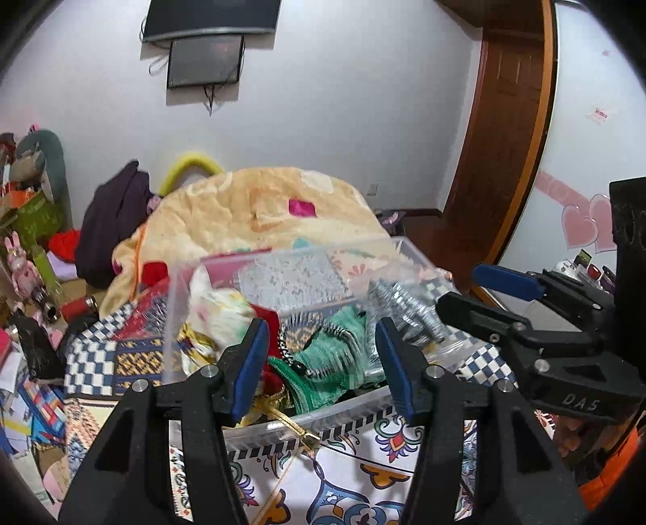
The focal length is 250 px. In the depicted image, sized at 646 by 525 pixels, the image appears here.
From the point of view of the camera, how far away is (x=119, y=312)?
0.299 metres

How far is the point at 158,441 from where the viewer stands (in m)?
0.049

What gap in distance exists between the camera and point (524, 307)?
39.88 inches

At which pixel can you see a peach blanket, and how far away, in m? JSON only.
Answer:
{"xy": [263, 213], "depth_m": 0.661}

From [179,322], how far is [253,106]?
1406 millimetres

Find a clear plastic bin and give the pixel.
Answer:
(323,422)

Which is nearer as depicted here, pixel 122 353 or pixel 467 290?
pixel 122 353

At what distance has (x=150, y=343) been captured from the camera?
0.209 metres

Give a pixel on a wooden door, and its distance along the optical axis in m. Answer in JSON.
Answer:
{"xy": [504, 141], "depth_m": 1.422}

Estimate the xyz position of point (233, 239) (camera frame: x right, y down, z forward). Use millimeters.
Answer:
(-232, -55, 604)

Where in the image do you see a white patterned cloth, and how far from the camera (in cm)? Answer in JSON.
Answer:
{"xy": [213, 306], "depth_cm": 15.0}

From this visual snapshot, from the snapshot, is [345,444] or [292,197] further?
[292,197]

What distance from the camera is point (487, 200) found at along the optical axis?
1.712m

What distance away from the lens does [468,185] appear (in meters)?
1.896

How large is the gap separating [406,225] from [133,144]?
2.106 meters

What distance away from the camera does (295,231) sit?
57.8cm

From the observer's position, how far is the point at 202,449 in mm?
44

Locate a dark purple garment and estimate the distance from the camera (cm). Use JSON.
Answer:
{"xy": [113, 218], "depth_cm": 52.4}

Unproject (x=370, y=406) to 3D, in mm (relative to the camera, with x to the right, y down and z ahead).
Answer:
(35, 111, 163)

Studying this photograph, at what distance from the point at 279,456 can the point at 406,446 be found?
10.7cm

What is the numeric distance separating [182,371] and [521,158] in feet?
7.081

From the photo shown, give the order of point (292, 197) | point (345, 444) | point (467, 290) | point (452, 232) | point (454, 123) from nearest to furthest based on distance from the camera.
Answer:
point (345, 444), point (292, 197), point (467, 290), point (454, 123), point (452, 232)
